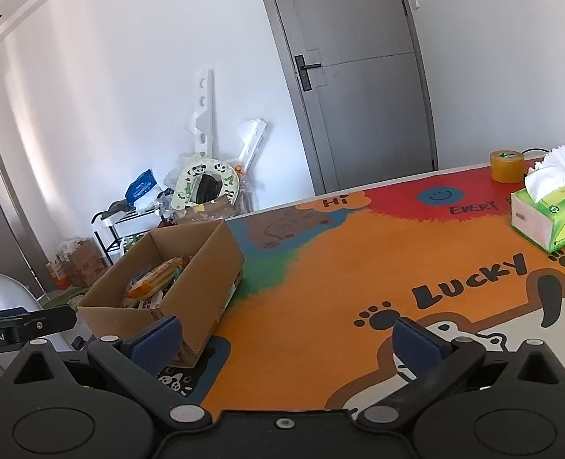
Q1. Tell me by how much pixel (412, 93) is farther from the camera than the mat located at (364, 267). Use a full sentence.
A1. The depth offset of pixel (412, 93) relative to the mat located at (364, 267) is 1.43 meters.

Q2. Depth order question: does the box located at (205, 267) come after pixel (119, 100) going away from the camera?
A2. no

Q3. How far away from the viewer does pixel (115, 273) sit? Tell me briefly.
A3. In camera coordinates, pixel (115, 273) has a depth of 0.45 meters.

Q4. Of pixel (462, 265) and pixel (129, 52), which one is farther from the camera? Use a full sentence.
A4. Between pixel (129, 52) and pixel (462, 265), the greater distance from the camera belongs to pixel (129, 52).

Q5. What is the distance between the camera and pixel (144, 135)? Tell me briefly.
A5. The z-distance from the camera to pixel (144, 135) is 2.08 meters.

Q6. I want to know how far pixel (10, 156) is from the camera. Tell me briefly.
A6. The camera sees pixel (10, 156) at a depth of 2.04 meters.

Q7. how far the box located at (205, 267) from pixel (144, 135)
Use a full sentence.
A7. Measured in 3D, the distance from the box located at (205, 267) to pixel (144, 135) is 2.00 meters.

